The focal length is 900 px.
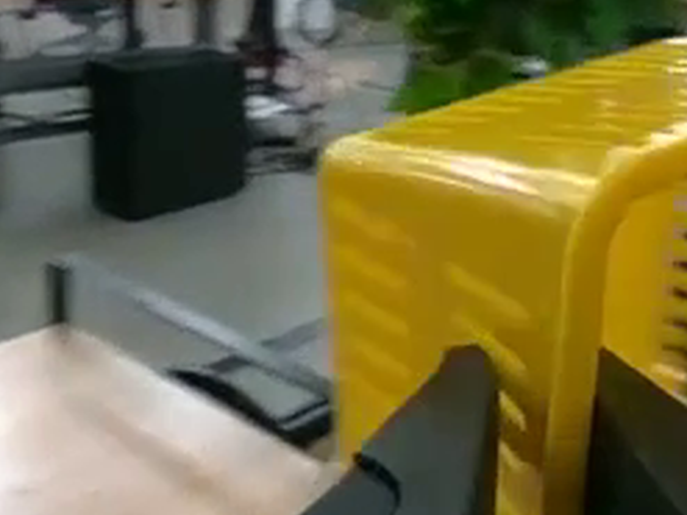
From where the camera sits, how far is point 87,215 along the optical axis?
3.436 meters

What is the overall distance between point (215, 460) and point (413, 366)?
237 mm

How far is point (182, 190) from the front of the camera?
3.532 m

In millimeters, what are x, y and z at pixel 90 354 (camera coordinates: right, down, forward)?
(-107, 42, 405)

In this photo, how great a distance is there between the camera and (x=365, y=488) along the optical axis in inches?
2.75

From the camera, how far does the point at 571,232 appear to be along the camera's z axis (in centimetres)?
8.2

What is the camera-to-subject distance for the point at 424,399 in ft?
0.286

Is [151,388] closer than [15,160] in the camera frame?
Yes

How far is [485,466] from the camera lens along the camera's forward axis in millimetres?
79

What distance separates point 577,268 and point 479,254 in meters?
0.013

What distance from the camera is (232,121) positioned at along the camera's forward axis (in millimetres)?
3643

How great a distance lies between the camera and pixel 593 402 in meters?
0.088

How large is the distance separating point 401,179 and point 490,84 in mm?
317

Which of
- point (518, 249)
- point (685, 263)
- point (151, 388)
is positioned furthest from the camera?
point (151, 388)

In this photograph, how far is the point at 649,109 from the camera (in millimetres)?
112

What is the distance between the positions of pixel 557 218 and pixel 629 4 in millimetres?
341

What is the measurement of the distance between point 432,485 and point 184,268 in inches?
116.45

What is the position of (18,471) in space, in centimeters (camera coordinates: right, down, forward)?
(-10.9, 7.3, 32.5)

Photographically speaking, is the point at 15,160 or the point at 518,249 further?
the point at 15,160

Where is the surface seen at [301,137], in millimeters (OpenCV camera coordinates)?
(-183, -572, 4353)

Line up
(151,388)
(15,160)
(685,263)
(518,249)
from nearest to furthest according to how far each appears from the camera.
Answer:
(518,249), (685,263), (151,388), (15,160)
